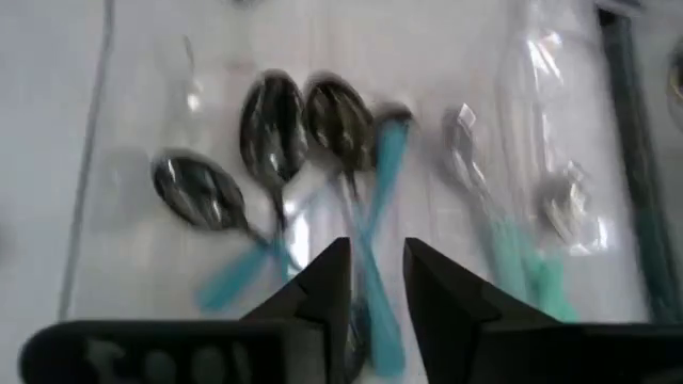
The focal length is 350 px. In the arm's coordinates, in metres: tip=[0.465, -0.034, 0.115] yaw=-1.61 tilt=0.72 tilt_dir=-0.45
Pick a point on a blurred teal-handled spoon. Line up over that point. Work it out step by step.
Blurred teal-handled spoon: at (385, 182)
Going straight down, the gripper lands at: (300, 273)
Gap right in the picture ≈ 0.056 m
Gap up in the picture ≈ 0.062 m
Picture right, in the arm's axes = (cos(yaw), sin(yaw)) = (cos(-1.61), sin(-1.61)) = (-0.039, -0.999)
Picture up, in the arm's axes = (-sin(yaw), cos(yaw)) = (0.999, -0.039)
Move = gap right × picture right + gap up × picture up = 0.056 × (-0.039, -0.999) + 0.062 × (0.999, -0.039) = (0.060, -0.058) m
New position = tip + move = (0.465, -0.034) + (0.060, -0.058) = (0.525, -0.092) m
Length of the move = √(0.060² + (-0.058)²) = 0.083 m
Lined up before moving (within 0.02 m)? 0.083 ≥ 0.02, so no
